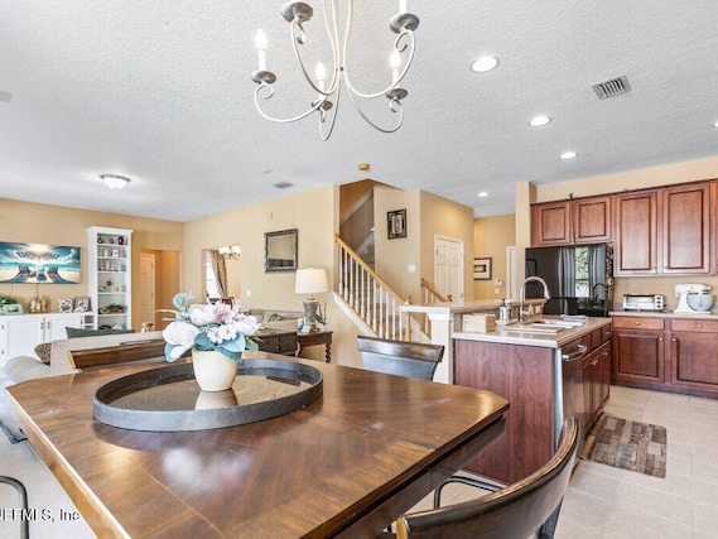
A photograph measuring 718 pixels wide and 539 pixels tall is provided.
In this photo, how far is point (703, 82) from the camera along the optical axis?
116 inches

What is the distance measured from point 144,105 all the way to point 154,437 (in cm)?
297

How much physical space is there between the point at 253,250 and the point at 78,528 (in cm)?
534

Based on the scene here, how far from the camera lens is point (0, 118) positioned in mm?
3246

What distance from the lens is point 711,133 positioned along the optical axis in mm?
3911

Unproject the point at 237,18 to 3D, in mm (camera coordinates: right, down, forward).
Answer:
(-663, -1370, 2127)

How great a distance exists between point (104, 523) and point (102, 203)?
756cm

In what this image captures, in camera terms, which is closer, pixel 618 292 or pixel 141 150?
pixel 141 150

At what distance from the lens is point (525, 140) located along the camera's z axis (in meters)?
4.06

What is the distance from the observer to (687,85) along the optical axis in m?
2.98

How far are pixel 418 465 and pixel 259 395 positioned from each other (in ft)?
2.00

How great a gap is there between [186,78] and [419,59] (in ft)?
5.28

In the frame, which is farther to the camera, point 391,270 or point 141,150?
point 391,270

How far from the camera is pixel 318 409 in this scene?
121cm

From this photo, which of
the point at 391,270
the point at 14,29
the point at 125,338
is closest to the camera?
the point at 14,29

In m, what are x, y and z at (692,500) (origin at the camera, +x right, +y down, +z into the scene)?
(1.89, 1.31, 2.32)

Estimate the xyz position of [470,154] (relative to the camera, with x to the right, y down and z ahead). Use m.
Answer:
(1.24, -1.29, 4.49)

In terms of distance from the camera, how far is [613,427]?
345 centimetres

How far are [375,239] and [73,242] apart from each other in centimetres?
557

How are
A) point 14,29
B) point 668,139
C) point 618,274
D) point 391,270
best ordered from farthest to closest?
point 391,270, point 618,274, point 668,139, point 14,29

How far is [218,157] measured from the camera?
4.40 meters

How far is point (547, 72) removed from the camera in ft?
9.10
